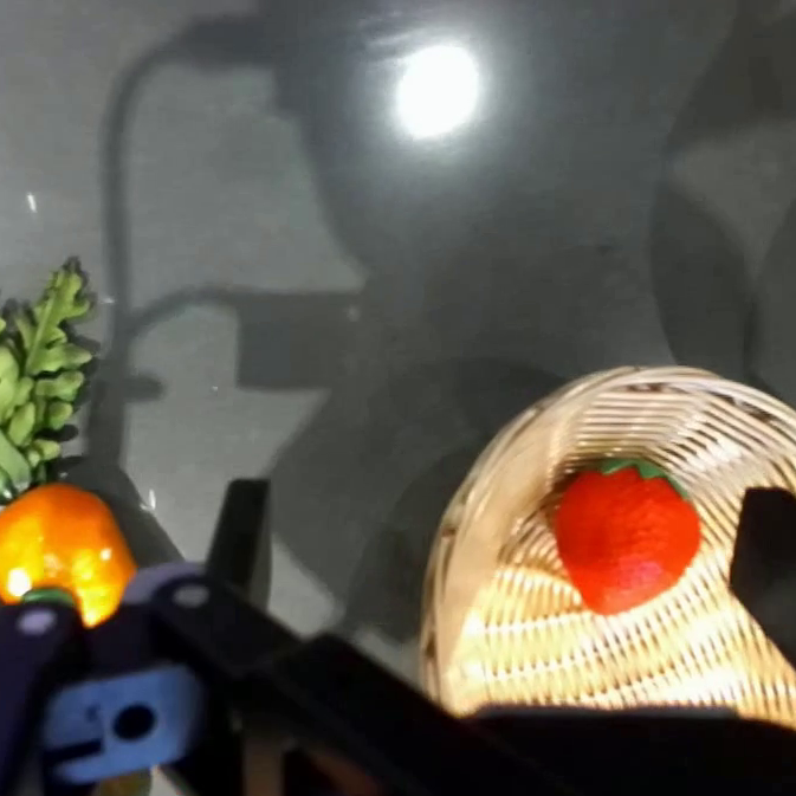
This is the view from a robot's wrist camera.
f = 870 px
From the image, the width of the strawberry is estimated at 4.2 cm.
